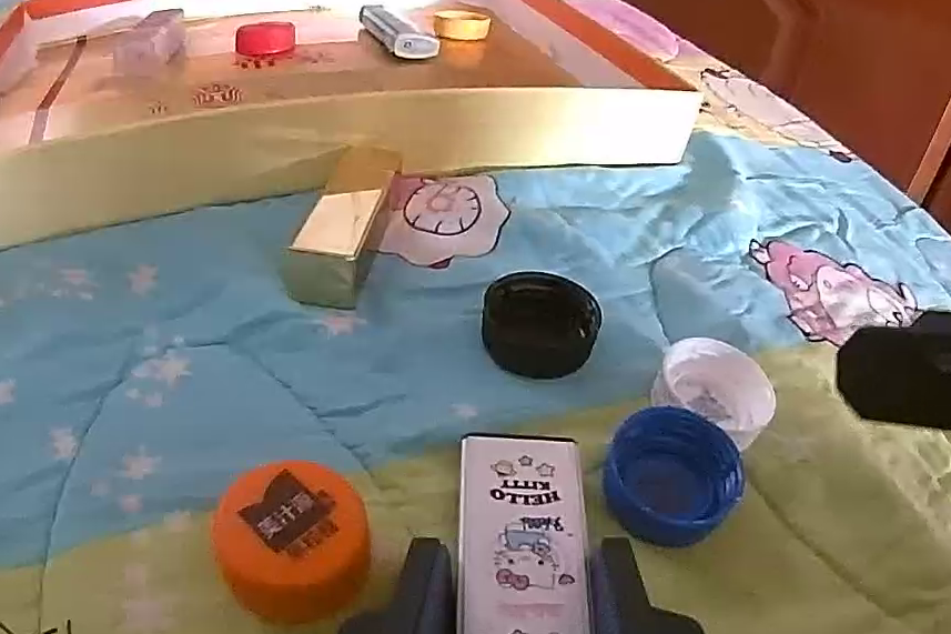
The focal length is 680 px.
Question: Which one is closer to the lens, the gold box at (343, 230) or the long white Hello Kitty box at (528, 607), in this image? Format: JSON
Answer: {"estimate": "long white Hello Kitty box"}

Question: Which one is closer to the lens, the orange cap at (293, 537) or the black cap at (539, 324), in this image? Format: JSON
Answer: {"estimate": "orange cap"}

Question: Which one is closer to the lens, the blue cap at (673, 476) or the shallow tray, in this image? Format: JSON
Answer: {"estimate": "blue cap"}

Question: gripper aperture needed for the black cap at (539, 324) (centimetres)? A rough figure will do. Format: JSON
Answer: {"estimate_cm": 3}

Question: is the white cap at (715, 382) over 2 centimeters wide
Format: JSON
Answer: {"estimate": true}

